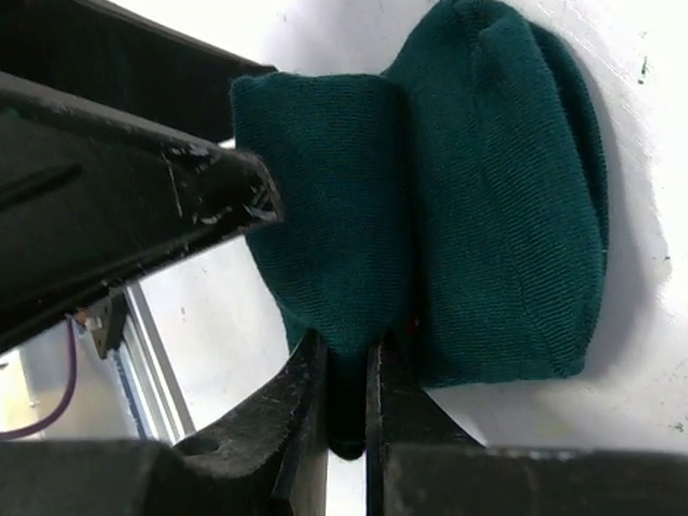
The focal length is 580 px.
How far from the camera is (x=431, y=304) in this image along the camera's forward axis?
0.14 meters

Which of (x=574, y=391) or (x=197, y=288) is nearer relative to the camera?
(x=574, y=391)

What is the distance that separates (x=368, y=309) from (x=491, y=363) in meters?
0.03

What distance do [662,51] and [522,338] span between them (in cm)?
5.9

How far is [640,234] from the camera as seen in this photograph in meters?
0.10

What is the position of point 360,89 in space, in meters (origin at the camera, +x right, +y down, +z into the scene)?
(0.004, -0.038, 0.132)

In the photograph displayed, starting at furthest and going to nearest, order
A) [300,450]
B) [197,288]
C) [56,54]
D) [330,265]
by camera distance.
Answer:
[197,288]
[56,54]
[330,265]
[300,450]

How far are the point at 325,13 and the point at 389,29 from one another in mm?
31

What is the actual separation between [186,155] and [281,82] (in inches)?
1.47

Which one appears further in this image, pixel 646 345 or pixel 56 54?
pixel 56 54

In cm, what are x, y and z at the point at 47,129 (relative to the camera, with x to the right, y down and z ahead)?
(-4.9, -2.1, 9.7)

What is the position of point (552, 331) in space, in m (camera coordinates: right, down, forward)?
(0.040, 0.014, 0.109)

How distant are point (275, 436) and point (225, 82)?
4.36 inches

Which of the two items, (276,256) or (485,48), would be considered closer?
(485,48)

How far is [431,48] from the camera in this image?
13.1 cm

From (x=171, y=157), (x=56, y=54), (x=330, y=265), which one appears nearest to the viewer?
(x=171, y=157)

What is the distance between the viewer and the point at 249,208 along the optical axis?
110 millimetres

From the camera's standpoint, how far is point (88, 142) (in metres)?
0.10

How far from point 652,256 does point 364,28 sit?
10.0cm

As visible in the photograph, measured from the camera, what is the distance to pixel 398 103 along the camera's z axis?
13.7 cm

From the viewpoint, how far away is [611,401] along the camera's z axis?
11.2cm

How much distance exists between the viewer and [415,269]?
0.464ft

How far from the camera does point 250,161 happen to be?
0.11 meters
